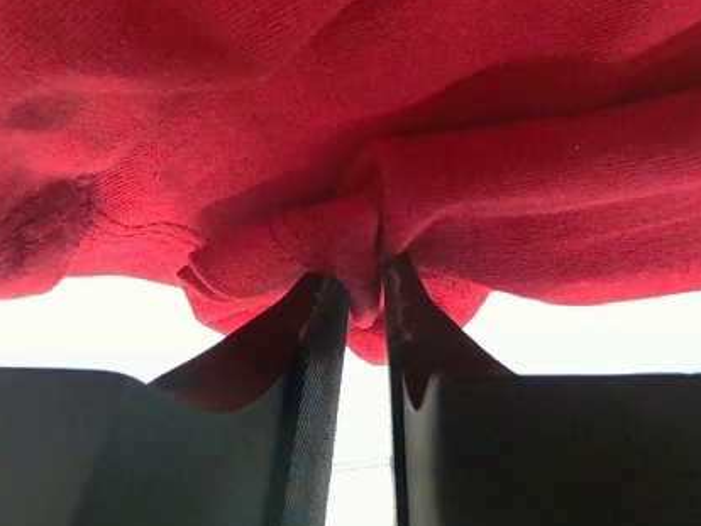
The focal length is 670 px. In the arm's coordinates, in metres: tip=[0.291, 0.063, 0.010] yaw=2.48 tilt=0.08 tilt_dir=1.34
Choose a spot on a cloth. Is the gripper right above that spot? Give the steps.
Cloth: at (566, 34)
Going straight down, the gripper lands at: (364, 251)
Gap right in the image ≈ 0.033 m
Gap up in the image ≈ 0.062 m
Image right, in the arm's axes = (cos(yaw), sin(yaw)) = (cos(2.48), sin(2.48)) = (-0.789, 0.614)
Image up, in the arm's axes = (-sin(yaw), cos(yaw)) = (-0.614, -0.789)
Move = gap right · image right + gap up · image up = 0.033 · (-0.789, 0.614) + 0.062 · (-0.614, -0.789) = (-0.064, -0.029) m
Goal = tip + move = (0.291, 0.063) + (-0.064, -0.029) = (0.227, 0.034) m
Distance to move = √((-0.064)² + (-0.029)²) = 0.070 m
Lined up (within 0.02 m)? 0.070 ≥ 0.02, so no
